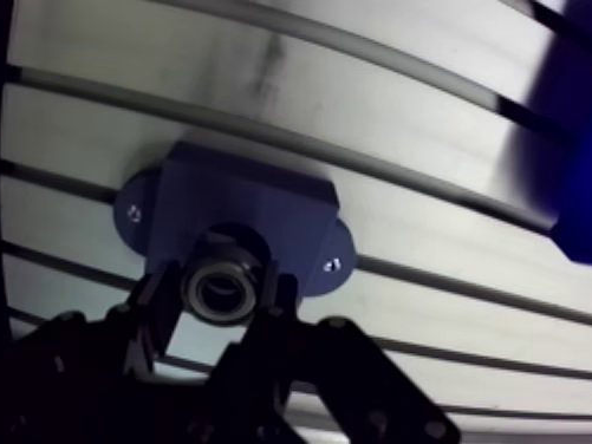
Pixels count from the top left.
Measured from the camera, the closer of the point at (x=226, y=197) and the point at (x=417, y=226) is the point at (x=226, y=197).
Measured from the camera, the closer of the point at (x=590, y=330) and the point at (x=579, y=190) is the point at (x=579, y=190).
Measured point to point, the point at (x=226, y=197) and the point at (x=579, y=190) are 17.0 cm apart.
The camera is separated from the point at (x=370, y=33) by 17.7 cm.
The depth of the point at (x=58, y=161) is 19.8 cm.
